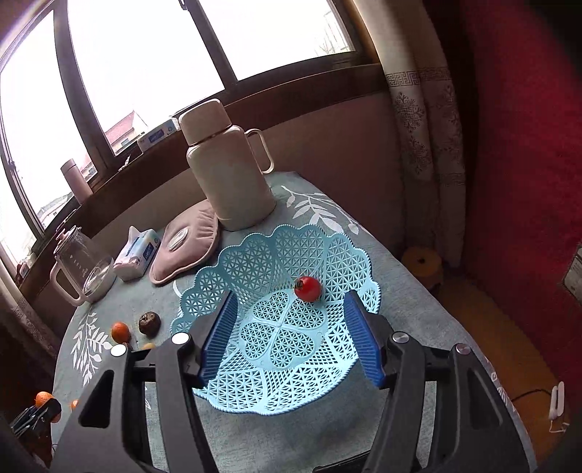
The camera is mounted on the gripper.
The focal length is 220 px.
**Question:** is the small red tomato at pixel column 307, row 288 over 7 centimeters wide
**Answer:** no

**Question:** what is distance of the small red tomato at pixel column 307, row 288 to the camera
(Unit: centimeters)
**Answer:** 23.7 centimeters

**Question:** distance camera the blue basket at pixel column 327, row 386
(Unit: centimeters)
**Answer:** 12.7 centimeters

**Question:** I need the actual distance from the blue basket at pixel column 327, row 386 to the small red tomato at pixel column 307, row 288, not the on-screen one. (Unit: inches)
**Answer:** 4.7 inches

